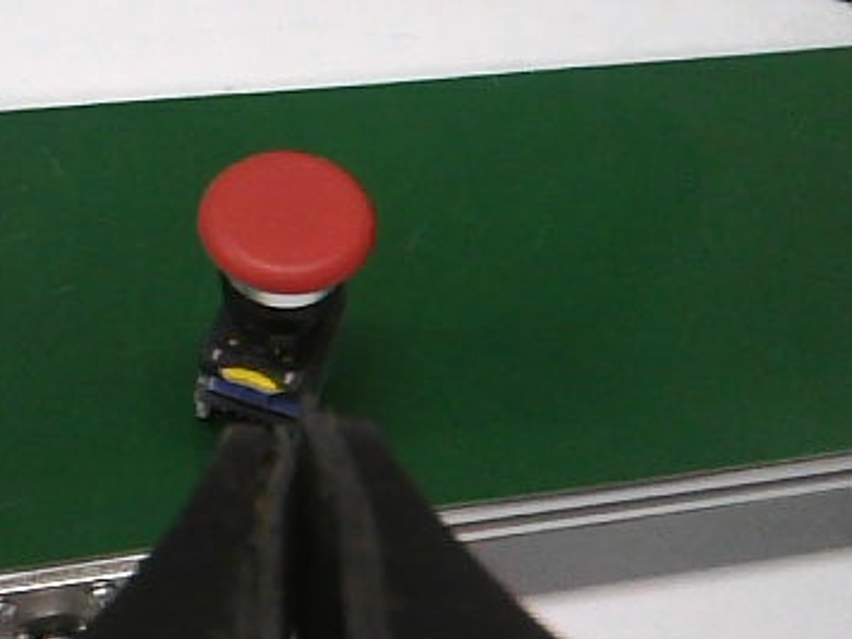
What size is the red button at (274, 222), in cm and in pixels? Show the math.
Actual span ≈ 3.7 cm
Edges: (199, 222), (374, 222)
Apparent span = 374 - 199 = 175 px
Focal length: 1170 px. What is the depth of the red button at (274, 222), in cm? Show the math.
Distance = focal length * actual span / apparent span = 1170 * 3.7 / 175 = 24.7 cm
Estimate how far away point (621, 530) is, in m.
0.322
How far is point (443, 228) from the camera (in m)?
0.352
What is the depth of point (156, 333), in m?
0.322
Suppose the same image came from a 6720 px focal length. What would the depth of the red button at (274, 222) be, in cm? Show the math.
Distance = focal length * actual span / apparent span = 6720 * 3.7 / 175 = 142.1 cm
